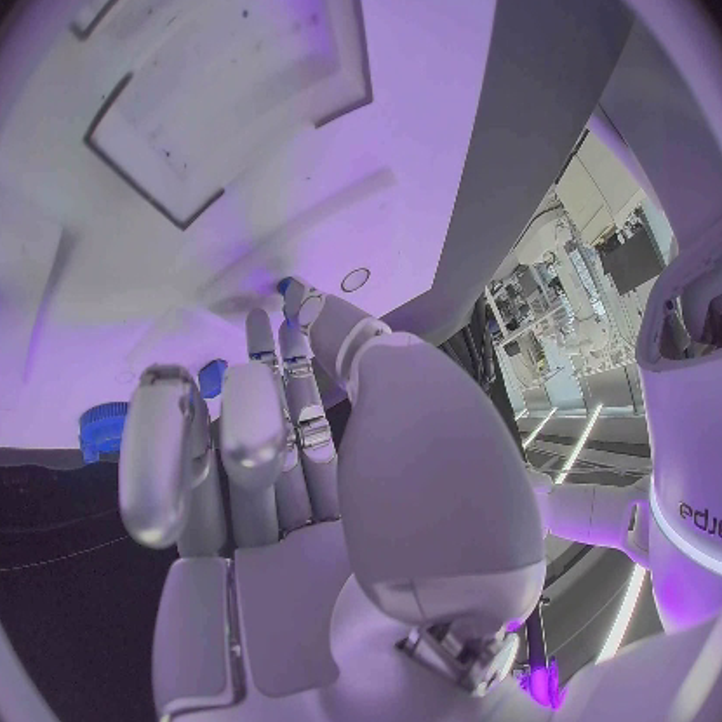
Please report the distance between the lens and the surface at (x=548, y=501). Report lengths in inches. 13.1 in from the camera.
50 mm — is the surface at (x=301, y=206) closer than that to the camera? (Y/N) N
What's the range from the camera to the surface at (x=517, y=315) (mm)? 2974 mm or so.
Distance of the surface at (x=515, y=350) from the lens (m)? About 2.882 m.
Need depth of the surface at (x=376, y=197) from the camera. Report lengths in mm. Maybe 111 mm.
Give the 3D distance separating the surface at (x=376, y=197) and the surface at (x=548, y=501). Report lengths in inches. 19.9 in or so.
